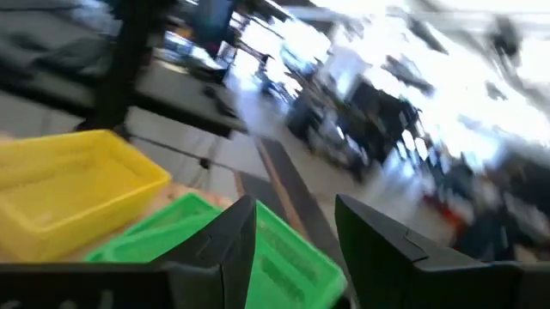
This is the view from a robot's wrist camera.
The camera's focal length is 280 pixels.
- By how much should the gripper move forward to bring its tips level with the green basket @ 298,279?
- 156 millimeters
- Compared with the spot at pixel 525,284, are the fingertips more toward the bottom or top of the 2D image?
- Top
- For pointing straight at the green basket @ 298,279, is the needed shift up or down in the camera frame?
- Down
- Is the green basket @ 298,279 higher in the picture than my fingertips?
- No
